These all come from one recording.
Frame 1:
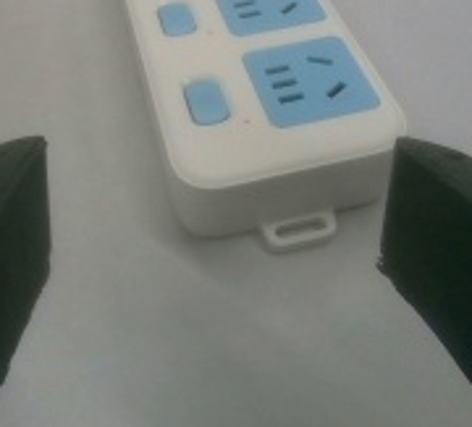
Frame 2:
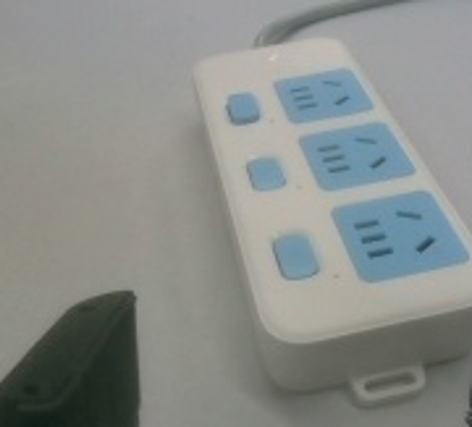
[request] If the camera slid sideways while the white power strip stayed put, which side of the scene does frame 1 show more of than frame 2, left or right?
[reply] right
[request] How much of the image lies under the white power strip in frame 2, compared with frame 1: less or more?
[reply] less
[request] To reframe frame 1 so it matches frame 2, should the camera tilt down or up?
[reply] up
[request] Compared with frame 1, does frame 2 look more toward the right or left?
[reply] left
